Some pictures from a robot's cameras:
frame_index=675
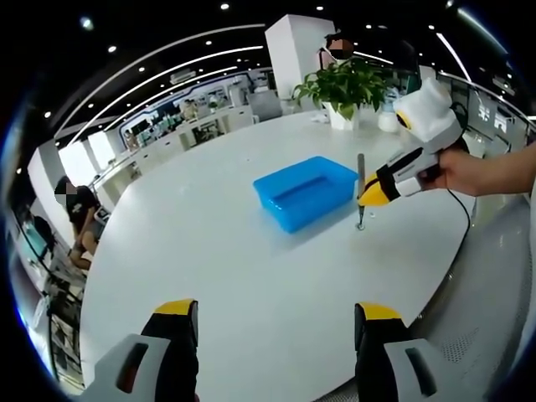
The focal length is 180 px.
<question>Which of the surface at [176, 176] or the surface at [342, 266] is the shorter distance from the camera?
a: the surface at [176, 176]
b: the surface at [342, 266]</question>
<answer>b</answer>
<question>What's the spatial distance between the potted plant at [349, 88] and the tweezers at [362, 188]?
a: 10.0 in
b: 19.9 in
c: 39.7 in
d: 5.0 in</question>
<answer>b</answer>
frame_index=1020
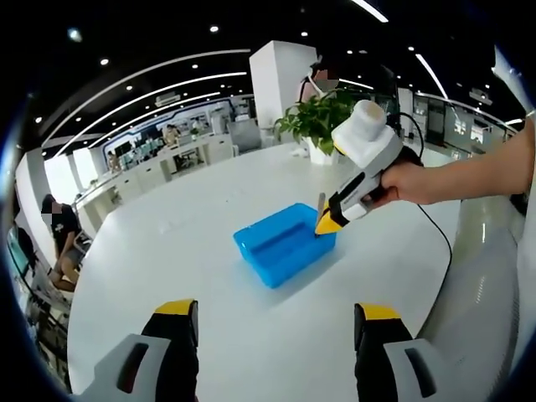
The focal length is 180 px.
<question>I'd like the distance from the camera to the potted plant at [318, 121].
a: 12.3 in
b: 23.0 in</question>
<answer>b</answer>
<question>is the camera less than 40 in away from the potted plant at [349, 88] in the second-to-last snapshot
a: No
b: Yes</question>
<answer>b</answer>
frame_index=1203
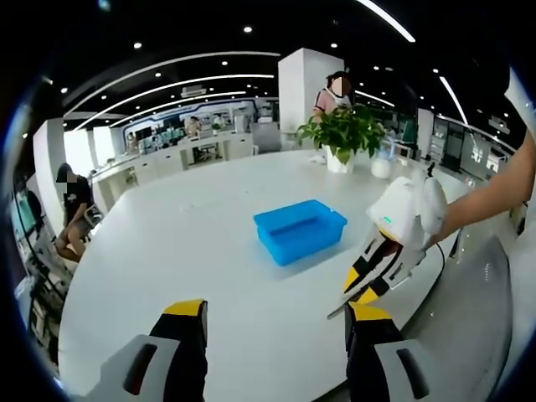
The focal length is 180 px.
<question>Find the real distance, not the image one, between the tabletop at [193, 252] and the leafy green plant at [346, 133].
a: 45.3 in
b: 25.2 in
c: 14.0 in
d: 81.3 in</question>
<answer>b</answer>
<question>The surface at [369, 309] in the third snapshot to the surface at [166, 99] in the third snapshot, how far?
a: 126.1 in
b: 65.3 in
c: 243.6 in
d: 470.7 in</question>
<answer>c</answer>
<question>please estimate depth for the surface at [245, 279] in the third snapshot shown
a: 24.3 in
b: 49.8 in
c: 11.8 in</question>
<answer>c</answer>
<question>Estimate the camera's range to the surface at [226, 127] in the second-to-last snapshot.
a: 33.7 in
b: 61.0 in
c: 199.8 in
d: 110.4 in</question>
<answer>d</answer>
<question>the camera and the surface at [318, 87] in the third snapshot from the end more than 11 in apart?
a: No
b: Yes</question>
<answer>b</answer>
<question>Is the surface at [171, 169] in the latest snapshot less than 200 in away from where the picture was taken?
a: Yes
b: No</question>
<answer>a</answer>
